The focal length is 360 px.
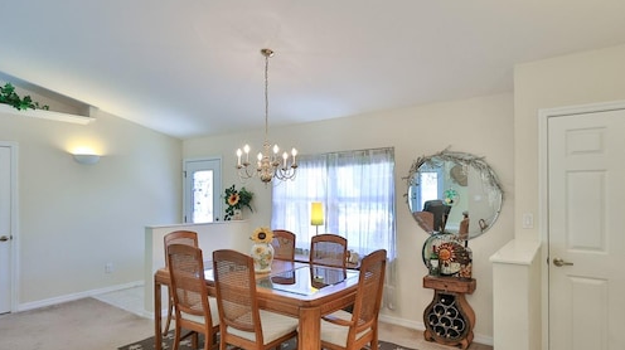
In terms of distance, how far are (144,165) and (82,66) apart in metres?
2.19

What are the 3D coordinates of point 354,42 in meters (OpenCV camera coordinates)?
(0.32, -1.01, 2.77)

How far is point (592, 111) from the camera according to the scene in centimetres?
256

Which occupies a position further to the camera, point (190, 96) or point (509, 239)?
point (190, 96)

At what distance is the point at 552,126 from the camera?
8.82 ft

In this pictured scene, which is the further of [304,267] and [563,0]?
[304,267]

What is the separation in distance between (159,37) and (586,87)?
10.9ft

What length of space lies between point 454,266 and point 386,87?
182cm

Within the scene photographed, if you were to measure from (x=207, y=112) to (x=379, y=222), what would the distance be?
2.65 m

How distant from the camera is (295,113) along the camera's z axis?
4.45 m

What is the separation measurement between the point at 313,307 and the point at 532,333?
133 cm

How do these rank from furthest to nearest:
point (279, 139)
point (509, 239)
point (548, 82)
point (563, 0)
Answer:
point (279, 139), point (509, 239), point (548, 82), point (563, 0)

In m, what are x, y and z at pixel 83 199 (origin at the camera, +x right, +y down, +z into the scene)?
(-3.21, 0.35, 4.98)

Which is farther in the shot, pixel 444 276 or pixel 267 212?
pixel 267 212

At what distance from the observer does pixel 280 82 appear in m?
3.63

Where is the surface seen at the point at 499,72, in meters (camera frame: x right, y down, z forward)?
(1.54, -0.84, 2.99)

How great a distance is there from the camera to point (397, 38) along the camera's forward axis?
268cm

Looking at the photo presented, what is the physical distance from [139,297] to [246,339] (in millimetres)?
3127

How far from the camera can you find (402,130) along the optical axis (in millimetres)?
3882

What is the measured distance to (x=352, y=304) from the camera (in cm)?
259

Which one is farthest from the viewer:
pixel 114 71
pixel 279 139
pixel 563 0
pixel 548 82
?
pixel 279 139

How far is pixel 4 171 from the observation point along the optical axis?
4268 millimetres

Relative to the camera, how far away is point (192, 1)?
2.54 meters
